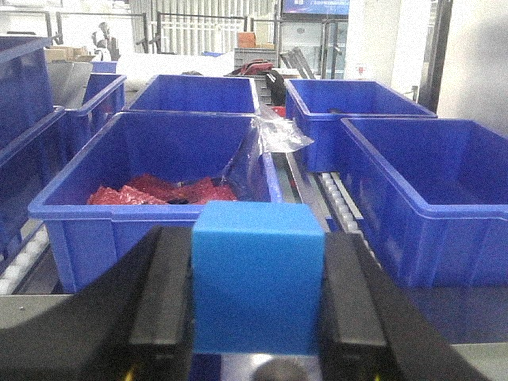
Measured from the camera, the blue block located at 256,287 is 10.1 centimetres away.
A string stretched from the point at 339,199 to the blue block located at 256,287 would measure 86.7 centimetres.
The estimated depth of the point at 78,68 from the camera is 124.8 centimetres.
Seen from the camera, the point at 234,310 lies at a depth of 10.5 centimetres.
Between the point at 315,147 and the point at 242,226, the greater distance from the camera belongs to the point at 315,147.
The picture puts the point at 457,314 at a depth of 54.8 centimetres.
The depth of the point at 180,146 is 97.6 centimetres.
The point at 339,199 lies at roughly 93.8 centimetres from the camera.
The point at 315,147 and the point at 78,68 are 79.3 centimetres apart.
